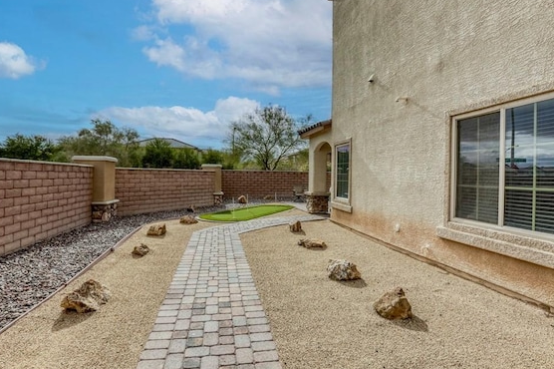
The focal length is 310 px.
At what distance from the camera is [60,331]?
13.4ft

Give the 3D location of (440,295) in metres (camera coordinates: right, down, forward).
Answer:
(2.86, 1.93, 5.44)

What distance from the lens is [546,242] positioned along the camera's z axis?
465 cm

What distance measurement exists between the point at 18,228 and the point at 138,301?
17.6ft

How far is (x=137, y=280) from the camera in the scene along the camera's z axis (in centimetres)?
616

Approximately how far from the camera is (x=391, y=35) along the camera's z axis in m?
8.67

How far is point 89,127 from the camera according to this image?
34.4 metres

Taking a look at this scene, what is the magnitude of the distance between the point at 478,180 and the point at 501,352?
340cm

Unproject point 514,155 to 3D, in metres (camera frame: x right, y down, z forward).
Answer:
(4.07, -0.51, 5.28)

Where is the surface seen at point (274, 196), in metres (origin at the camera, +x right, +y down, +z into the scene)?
(-0.22, 0.98, 24.90)

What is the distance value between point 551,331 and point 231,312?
4.38m

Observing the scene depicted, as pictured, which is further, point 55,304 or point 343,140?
point 343,140

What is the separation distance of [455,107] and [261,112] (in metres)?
30.5

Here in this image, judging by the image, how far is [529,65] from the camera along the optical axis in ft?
15.9

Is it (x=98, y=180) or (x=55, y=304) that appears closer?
(x=55, y=304)

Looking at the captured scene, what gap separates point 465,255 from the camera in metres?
6.21

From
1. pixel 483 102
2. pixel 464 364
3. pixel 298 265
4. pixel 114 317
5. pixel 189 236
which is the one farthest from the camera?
pixel 189 236

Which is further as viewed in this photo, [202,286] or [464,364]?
[202,286]

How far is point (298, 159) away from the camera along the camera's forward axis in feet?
122

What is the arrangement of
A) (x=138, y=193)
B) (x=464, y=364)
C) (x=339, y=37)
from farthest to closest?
(x=138, y=193), (x=339, y=37), (x=464, y=364)

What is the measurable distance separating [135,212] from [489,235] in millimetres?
14619

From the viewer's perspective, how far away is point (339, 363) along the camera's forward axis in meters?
3.45

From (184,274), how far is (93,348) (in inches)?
112
